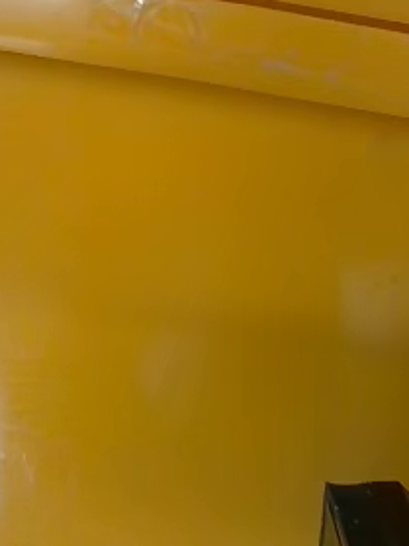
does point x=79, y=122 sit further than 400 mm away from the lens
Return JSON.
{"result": false}
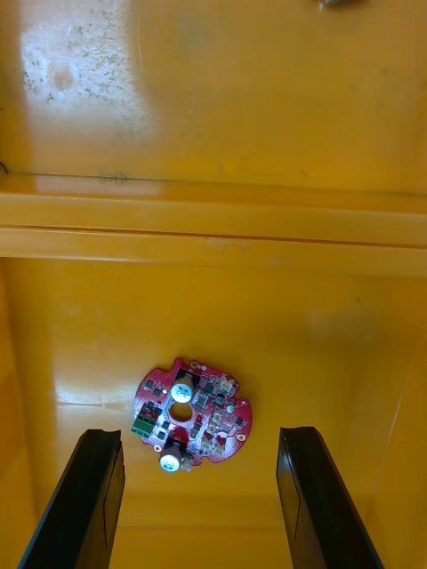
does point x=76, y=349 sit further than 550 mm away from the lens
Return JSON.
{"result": false}
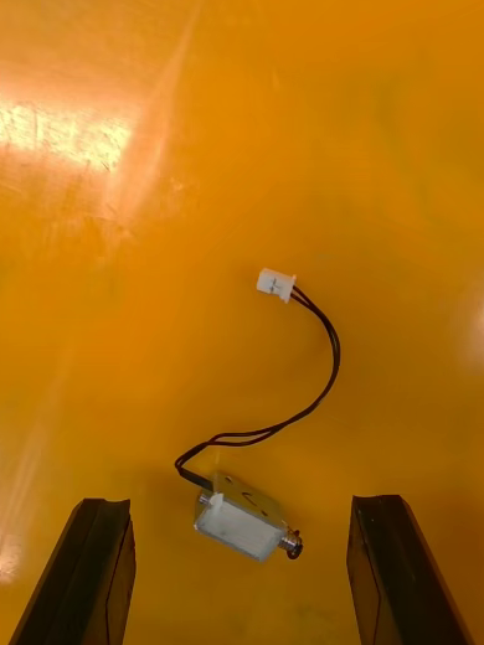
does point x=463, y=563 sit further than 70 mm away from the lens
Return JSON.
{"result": true}
